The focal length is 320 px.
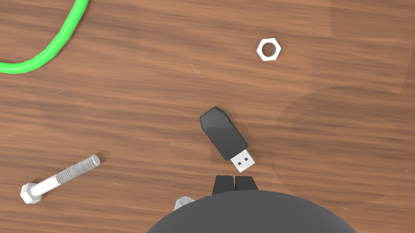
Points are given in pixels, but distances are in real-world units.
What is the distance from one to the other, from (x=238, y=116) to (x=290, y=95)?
0.036m

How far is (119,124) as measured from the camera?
8.26 inches

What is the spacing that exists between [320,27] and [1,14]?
19.6 cm

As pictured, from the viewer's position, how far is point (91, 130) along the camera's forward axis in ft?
0.692

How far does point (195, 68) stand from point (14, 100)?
12.0 centimetres

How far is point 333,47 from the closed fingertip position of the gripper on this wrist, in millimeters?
109

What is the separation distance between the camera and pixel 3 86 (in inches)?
8.05

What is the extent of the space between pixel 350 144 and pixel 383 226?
6.7cm

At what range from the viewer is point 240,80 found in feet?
0.665

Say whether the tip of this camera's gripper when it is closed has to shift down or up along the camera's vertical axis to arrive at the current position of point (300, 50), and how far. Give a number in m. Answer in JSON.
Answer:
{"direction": "up", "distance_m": 0.075}

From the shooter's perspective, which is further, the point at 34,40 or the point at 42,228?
the point at 42,228

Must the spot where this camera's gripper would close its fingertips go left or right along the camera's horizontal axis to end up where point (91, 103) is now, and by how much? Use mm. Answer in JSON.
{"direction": "left", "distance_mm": 89}

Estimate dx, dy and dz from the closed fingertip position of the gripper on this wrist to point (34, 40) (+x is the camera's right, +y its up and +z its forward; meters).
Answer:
(-0.121, 0.081, 0.042)

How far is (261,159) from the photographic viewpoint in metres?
0.215

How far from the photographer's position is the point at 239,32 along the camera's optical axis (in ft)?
0.643

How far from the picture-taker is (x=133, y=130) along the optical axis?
0.211 m

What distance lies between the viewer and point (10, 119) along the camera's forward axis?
0.688ft

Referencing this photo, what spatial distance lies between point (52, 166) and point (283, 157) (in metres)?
0.157

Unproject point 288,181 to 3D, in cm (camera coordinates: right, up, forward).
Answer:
(5.6, -4.5, 21.8)

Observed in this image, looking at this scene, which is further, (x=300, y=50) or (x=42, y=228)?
(x=42, y=228)

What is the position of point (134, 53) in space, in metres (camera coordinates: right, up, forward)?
(-0.046, 0.039, 0.199)

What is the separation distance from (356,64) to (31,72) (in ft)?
0.677

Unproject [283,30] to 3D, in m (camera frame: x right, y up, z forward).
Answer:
(0.047, 0.053, 0.196)

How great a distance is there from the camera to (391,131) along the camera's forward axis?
0.209 metres
